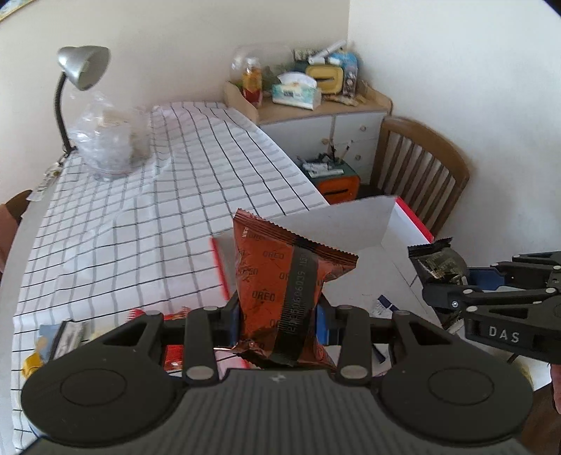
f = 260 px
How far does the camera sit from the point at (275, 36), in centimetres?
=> It's about 86.7 cm away.
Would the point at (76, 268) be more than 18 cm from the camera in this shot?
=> yep
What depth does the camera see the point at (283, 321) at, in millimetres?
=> Roughly 122 mm.
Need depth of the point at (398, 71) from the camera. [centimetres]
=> Roughly 83.2 cm from the viewpoint.
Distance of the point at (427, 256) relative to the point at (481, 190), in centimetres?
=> Estimated: 79.4 cm.
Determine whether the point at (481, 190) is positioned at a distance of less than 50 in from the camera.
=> yep
